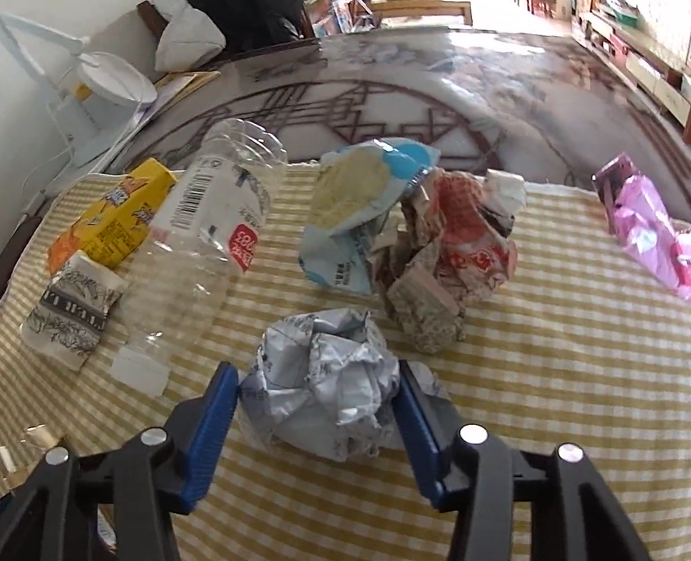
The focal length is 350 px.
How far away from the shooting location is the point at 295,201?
0.241 meters

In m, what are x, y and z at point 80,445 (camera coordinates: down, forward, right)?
(0.106, 0.152, -0.164)

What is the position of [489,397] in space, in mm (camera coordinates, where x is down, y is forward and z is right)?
(51, 139, 65)

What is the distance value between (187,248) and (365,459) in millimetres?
136

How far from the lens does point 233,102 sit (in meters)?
0.397

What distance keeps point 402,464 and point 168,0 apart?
0.916m

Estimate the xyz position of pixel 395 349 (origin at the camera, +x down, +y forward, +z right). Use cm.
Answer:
(3.3, 16.2, 2.4)

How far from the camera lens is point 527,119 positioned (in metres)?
0.259

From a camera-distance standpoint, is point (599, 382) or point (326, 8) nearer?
point (599, 382)

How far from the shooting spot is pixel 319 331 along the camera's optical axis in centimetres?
12.6

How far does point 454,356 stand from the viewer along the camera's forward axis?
0.154 meters

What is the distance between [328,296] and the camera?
187 mm

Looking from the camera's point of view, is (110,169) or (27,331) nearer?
(27,331)

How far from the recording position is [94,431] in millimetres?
157

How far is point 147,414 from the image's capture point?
161mm

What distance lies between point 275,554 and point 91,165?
547 millimetres

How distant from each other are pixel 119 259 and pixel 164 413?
0.149 m

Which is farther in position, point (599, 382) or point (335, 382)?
point (599, 382)

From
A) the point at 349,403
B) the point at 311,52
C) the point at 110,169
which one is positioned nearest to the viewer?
the point at 349,403

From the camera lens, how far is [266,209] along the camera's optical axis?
210 millimetres

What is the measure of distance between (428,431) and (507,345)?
8.9 centimetres

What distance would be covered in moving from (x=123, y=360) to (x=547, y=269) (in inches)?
9.19

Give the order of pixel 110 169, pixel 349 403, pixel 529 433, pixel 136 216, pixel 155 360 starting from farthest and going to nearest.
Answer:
pixel 110 169, pixel 136 216, pixel 155 360, pixel 529 433, pixel 349 403
